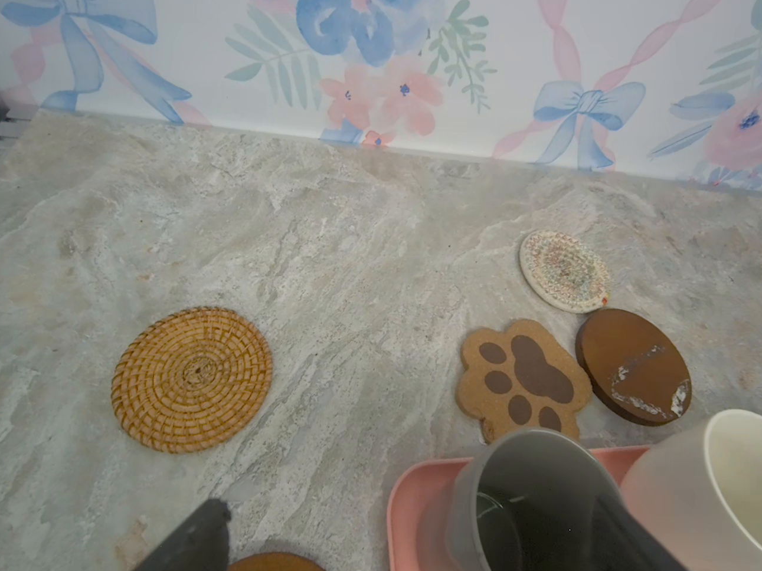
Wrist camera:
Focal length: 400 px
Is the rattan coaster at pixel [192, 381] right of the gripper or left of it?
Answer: left
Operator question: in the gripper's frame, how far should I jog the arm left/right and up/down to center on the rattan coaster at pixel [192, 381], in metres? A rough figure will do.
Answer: left by 0.15 meters / down by 0.10 meters
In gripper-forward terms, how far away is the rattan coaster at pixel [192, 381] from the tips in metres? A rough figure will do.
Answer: 0.16 meters
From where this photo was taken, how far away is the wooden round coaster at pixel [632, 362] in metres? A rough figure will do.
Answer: 0.36 meters
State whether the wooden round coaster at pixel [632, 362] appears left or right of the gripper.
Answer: right
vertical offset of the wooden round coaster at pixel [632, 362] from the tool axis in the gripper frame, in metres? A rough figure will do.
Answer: down by 0.13 meters
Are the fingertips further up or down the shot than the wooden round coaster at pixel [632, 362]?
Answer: down
